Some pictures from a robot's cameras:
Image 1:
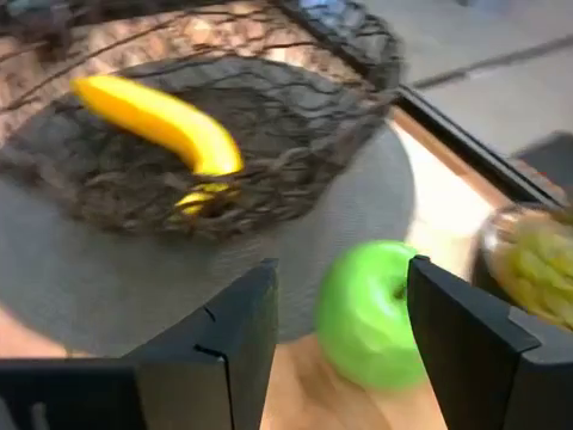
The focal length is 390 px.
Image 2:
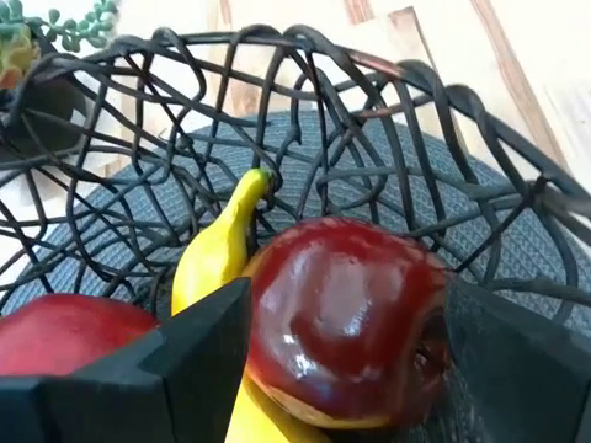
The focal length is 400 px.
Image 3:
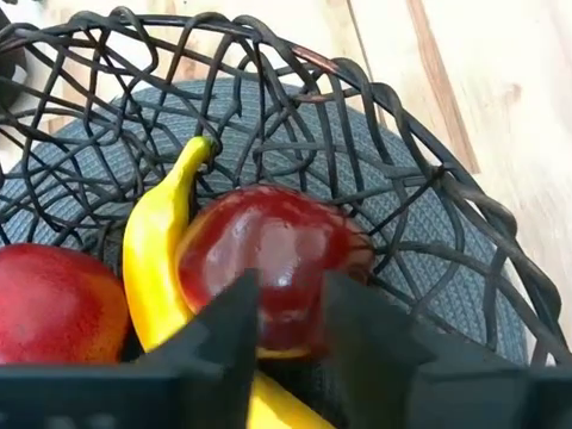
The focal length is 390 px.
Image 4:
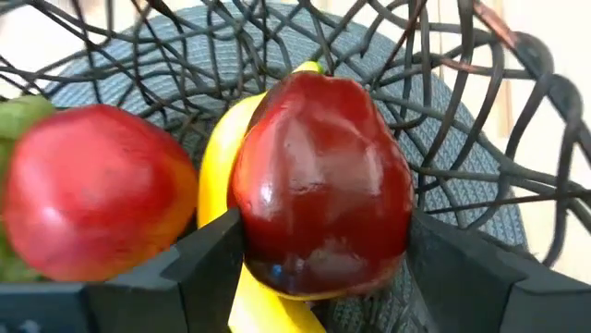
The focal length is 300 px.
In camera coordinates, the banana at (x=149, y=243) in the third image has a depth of 16 cm.
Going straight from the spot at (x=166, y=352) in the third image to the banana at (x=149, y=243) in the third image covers 11 cm.
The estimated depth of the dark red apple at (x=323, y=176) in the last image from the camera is 9 cm.
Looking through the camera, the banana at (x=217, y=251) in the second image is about 15 cm away.
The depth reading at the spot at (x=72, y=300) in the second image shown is 16 cm.
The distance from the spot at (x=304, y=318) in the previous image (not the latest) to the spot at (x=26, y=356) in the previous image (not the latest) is 11 cm.
